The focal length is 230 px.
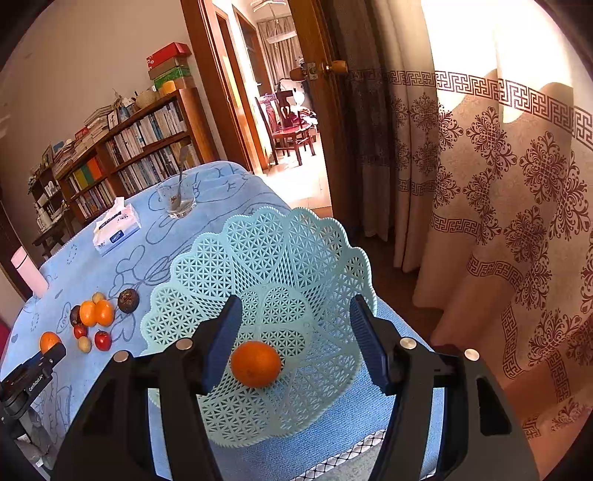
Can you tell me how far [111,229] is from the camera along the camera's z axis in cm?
38.8

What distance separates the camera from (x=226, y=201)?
410 millimetres

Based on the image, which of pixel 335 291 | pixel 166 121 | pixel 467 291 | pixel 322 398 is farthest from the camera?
pixel 166 121

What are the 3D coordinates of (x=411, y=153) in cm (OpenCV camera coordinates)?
(40.6, -30.6, 66.9)

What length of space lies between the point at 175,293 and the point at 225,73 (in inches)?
57.46

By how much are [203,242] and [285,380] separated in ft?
0.55

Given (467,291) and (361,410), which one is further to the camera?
(467,291)

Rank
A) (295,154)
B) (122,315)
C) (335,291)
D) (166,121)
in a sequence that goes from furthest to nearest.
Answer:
(295,154) → (166,121) → (122,315) → (335,291)

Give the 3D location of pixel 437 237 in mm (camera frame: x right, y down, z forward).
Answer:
(430, -15, 585)

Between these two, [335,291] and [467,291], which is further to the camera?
[467,291]

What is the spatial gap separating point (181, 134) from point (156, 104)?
255 mm

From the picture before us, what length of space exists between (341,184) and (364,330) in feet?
2.44

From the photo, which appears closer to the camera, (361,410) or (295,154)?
(361,410)

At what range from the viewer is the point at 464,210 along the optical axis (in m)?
0.49

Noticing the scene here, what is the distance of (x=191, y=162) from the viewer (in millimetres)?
1227

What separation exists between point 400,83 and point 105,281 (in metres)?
0.92

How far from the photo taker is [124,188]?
4.415 ft

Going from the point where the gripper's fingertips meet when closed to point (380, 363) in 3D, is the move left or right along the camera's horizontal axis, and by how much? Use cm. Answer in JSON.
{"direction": "right", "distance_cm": 3.0}

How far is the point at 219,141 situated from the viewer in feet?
4.34

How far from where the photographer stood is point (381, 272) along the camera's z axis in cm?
104.0

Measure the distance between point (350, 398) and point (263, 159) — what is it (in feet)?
8.76

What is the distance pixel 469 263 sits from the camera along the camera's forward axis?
1.432 ft

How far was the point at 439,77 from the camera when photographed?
12.98 inches

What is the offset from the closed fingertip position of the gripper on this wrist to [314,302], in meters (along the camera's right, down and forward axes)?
(0.017, 0.017, 0.068)

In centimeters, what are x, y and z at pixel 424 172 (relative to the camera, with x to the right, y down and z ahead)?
(45.3, -24.2, 67.1)

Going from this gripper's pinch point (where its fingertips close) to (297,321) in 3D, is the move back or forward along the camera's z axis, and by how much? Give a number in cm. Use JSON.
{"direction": "forward", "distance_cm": 6.2}

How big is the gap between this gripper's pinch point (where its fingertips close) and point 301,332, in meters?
0.07
